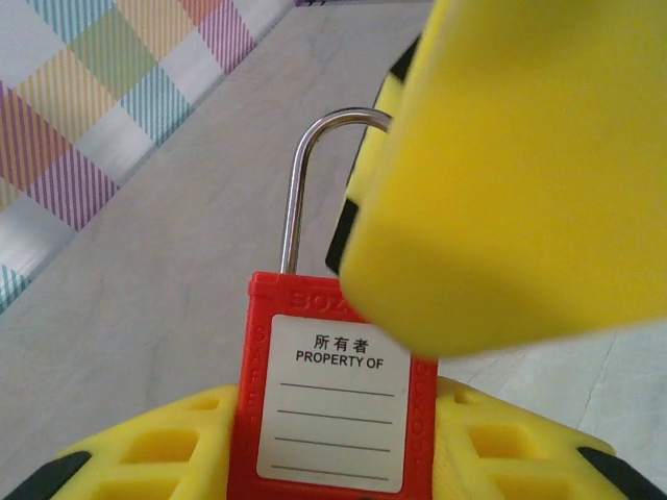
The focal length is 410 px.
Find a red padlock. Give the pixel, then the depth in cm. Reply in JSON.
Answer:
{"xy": [331, 385], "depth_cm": 7.5}

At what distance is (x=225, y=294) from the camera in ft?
1.346

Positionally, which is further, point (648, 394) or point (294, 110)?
point (294, 110)

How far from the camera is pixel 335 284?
3.09 inches

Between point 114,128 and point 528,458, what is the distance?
658 millimetres

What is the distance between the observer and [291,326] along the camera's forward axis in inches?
3.03

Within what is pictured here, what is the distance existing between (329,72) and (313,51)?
0.259 feet

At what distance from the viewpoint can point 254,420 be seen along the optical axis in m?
0.074

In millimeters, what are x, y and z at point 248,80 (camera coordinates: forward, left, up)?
(646, 125, 270)

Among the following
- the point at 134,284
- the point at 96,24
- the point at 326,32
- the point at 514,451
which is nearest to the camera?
the point at 514,451

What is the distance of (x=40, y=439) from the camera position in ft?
1.281

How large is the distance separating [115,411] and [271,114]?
40.7 cm

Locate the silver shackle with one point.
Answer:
(295,198)

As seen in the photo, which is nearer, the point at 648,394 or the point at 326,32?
the point at 648,394

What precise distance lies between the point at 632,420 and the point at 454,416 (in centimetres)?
24.3

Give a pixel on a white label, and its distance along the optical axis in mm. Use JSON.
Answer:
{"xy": [334, 417], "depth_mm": 74}

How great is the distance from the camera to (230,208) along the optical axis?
48.2 cm

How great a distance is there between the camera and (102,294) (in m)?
0.477

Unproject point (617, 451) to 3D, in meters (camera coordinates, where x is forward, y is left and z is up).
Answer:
(0.236, -0.169, -0.117)

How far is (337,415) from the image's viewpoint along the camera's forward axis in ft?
0.242
